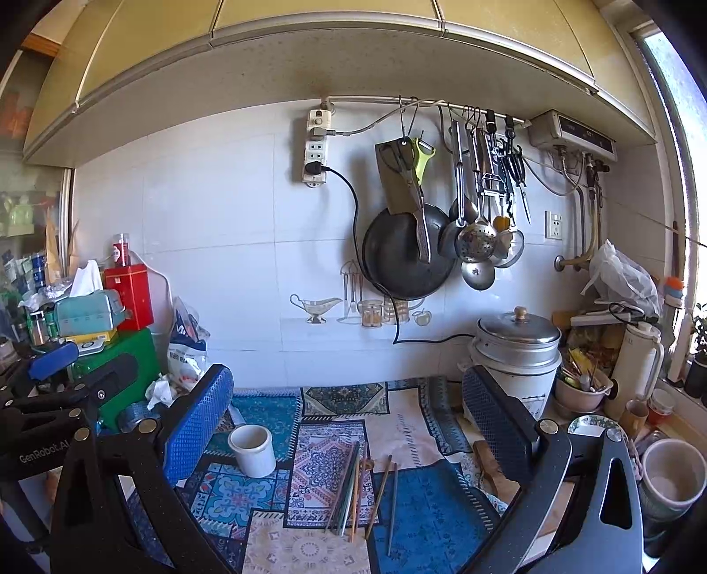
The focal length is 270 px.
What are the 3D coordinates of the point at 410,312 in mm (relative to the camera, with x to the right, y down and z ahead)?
(173, 54, 716)

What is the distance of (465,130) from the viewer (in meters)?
0.551

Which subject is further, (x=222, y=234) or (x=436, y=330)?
(x=436, y=330)

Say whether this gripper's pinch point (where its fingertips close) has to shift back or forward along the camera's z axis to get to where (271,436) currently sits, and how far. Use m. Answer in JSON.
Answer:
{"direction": "forward", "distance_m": 0.366}

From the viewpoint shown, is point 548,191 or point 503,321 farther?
point 548,191

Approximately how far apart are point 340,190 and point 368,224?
0.364ft

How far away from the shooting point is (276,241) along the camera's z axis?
2.208ft

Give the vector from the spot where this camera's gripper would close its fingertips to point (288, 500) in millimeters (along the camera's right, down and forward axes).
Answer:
(-112, 370, 281)

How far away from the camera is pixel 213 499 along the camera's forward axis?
1.251 ft

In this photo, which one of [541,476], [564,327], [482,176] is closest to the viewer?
[541,476]

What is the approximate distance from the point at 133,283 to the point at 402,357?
0.810m

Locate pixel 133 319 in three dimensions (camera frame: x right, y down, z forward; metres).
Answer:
(-0.620, 0.080, 0.619)

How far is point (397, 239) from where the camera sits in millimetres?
595

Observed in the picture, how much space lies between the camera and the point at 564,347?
0.675 m

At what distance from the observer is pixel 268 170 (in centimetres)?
63.5

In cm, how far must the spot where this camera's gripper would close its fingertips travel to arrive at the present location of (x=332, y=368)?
64.4

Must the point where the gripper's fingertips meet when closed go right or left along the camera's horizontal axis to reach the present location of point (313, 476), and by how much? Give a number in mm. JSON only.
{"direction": "left", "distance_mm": 69}

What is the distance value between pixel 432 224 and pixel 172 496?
24.62 inches

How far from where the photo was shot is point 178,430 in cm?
6.3

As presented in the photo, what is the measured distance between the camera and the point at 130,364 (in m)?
0.121

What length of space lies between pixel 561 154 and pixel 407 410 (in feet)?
2.963

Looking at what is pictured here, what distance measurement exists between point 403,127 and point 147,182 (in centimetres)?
76.2

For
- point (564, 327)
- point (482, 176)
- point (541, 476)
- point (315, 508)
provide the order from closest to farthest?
1. point (541, 476)
2. point (315, 508)
3. point (482, 176)
4. point (564, 327)

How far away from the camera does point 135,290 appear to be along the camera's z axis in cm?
62.1

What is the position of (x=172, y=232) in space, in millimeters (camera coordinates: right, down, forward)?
(-499, -172, 659)

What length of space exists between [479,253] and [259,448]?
0.659 metres

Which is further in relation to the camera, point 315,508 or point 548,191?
point 548,191
